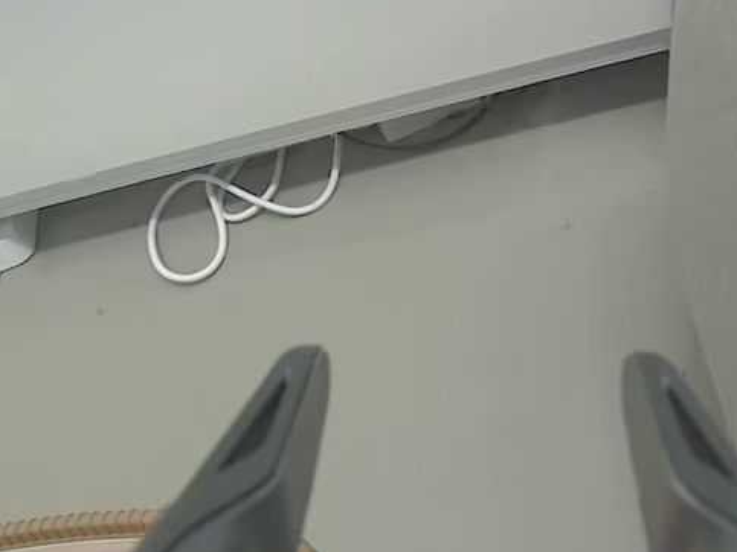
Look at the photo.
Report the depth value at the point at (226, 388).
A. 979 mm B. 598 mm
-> B.
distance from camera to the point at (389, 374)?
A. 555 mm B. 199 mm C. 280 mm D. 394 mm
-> A.
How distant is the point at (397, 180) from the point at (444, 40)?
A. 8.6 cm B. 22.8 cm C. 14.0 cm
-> C.
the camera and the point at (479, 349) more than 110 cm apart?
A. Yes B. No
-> B.
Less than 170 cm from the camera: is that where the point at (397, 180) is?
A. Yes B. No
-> A.
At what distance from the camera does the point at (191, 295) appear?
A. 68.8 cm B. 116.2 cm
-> A.
